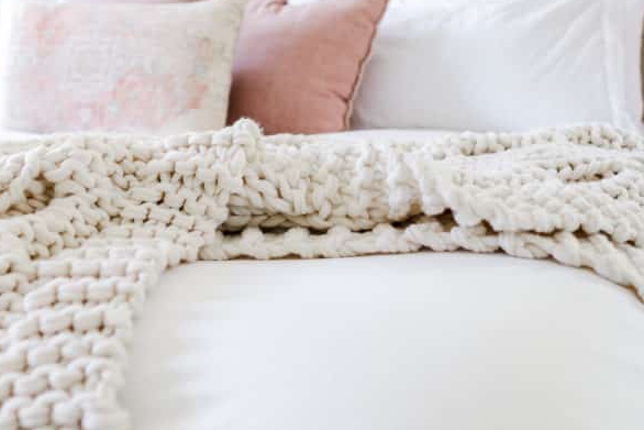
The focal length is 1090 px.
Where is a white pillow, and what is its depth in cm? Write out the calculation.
Position in the image: (510, 54)
Edge pixels: (362, 80), (637, 30)
Size in the image = √((637 - 362)² + (80 - 30)²) = 280 px
Physical size ≈ 68.4 cm
Distance = focal length × physical size / size in the image = 1090 × 68.4 / 280 = 266.3 cm
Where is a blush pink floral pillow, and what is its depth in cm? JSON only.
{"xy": [113, 64], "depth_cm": 249.8}
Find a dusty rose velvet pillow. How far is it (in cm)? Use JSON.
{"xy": [302, 59], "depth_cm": 256.7}
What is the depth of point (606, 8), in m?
2.654
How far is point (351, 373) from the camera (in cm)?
130.6
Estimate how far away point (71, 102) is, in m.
2.507
